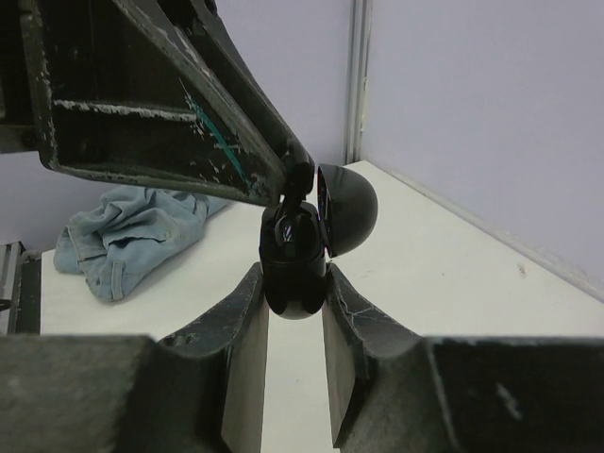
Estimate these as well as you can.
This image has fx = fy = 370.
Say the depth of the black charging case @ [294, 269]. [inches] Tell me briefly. About 4.5 in.
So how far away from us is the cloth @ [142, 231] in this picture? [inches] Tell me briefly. Estimated at 23.7 in.
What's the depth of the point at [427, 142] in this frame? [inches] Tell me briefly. Around 28.5 in.
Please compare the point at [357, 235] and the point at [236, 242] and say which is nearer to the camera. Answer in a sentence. The closer one is the point at [357, 235].
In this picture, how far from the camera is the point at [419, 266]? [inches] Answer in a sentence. The point at [419, 266] sits about 23.1 in away.
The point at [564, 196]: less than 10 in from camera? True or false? false
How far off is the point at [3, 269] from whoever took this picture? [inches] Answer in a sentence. It's 23.6 in away.
